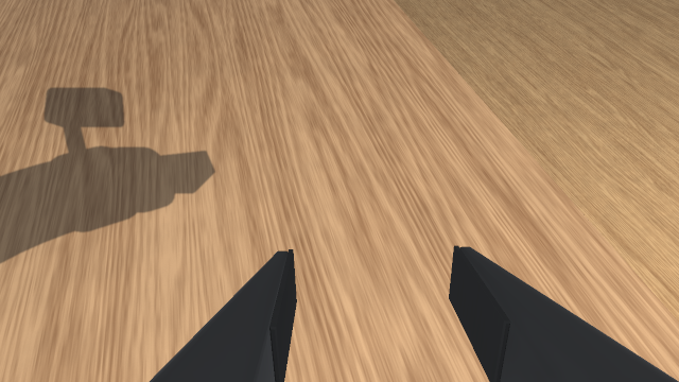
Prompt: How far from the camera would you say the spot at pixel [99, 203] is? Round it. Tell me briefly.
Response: 0.34 meters or so.

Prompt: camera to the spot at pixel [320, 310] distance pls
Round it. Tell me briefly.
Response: About 0.27 meters.

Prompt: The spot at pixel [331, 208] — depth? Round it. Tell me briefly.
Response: Approximately 0.33 meters.

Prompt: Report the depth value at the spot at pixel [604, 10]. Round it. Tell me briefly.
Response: Roughly 2.15 meters.

